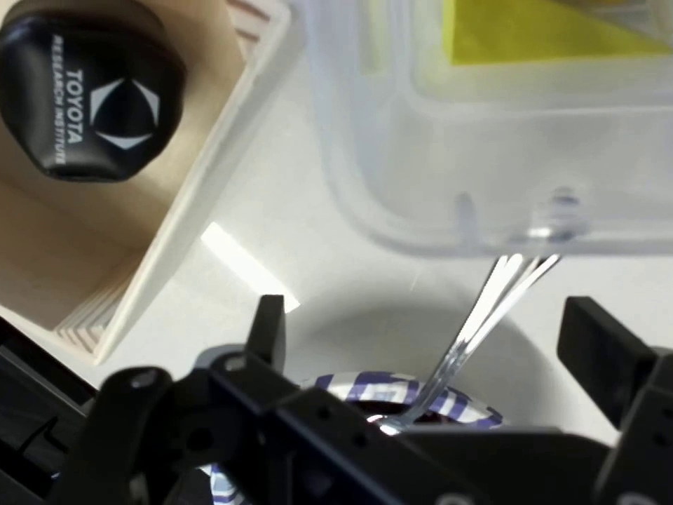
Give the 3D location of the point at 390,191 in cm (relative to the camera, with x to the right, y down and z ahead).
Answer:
(2.1, -2.4, 20.1)

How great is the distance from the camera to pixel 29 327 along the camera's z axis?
0.549 ft

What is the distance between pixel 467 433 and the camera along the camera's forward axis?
0.096 metres

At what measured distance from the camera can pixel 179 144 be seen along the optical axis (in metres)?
0.197

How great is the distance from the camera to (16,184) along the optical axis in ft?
0.689

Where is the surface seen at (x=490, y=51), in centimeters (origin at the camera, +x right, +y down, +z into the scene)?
(4.9, -6.5, 16.7)

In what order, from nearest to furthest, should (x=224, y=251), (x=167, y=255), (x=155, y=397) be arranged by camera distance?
(x=155, y=397), (x=167, y=255), (x=224, y=251)

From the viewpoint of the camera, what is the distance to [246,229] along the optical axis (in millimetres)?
214

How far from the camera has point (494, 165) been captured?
0.633 ft

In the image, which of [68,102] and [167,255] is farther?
[167,255]

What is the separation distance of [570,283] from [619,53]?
9.1 cm

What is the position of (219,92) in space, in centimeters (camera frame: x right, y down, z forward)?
(-4.3, -5.8, 18.6)

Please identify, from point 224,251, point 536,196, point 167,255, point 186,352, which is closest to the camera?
point 167,255

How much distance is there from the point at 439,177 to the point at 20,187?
0.560 feet

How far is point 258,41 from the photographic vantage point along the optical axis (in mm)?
123

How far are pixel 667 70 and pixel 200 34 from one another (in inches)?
6.17

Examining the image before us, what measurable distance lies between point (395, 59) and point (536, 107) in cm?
5.2

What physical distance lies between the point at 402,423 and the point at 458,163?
4.14 inches

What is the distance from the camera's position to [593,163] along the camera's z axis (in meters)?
0.189

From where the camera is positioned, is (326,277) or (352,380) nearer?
(352,380)

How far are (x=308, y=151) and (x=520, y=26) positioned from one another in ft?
0.272

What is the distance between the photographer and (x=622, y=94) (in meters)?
0.178

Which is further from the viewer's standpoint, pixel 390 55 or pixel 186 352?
pixel 186 352
